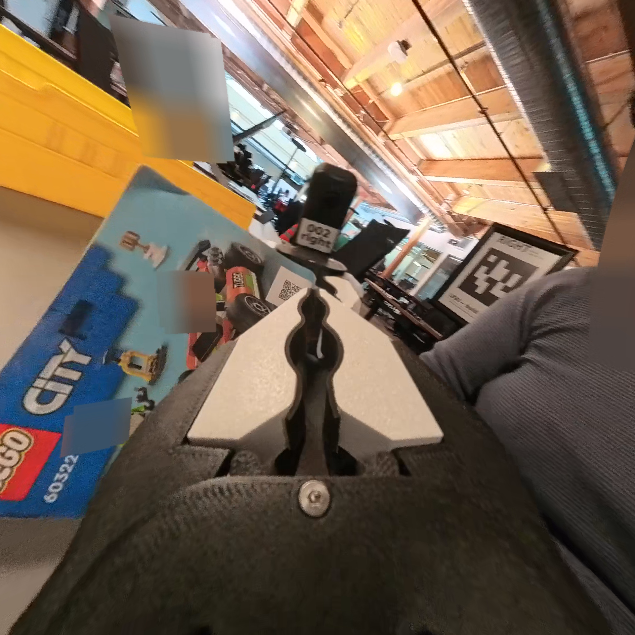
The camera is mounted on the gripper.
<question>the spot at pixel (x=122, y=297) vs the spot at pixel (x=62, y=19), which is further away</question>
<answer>spot at pixel (x=62, y=19)</answer>
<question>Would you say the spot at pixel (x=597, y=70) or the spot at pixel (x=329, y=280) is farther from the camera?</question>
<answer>spot at pixel (x=597, y=70)</answer>
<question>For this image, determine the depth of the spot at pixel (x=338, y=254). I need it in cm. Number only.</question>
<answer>138</answer>
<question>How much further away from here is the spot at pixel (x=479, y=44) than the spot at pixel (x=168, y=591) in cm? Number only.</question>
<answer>290</answer>
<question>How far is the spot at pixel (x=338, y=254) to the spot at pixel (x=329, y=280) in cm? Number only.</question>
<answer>119</answer>
